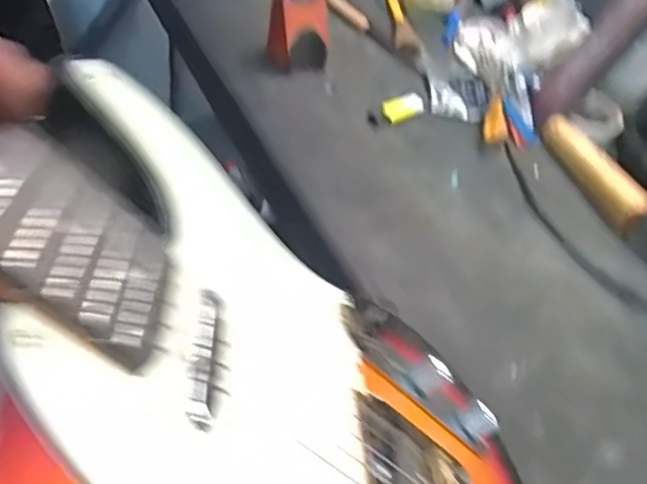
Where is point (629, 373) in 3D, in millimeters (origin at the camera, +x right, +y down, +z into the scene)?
(268, 116, 544)

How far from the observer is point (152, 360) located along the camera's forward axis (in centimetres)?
18.1

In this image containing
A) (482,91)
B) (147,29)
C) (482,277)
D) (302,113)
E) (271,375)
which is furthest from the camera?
(147,29)

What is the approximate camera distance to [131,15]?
50.05 inches

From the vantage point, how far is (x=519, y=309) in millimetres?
587

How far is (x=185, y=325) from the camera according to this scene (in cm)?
19.7

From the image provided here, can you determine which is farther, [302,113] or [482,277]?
[302,113]

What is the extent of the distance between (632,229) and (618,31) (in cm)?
23.7

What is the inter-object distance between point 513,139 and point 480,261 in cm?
20.4

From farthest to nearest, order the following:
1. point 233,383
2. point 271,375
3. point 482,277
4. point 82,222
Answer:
point 482,277
point 271,375
point 233,383
point 82,222

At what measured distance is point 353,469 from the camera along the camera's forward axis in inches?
9.40

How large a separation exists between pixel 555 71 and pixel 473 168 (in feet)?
0.700

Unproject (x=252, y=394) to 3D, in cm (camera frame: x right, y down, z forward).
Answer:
(-2.5, 5.3, 21.0)

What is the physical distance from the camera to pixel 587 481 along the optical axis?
472 mm

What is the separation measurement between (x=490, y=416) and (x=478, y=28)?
2.410 feet

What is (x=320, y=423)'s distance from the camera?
240 millimetres

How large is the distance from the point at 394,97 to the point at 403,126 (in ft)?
0.187

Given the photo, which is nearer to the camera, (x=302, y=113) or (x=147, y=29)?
(x=302, y=113)

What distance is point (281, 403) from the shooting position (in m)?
0.224

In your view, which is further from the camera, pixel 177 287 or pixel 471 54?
pixel 471 54

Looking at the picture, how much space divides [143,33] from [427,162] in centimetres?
86.4

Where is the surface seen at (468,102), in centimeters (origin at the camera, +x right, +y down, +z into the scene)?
(18.4, -17.7, 78.5)

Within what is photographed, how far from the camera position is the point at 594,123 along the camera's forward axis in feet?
2.610
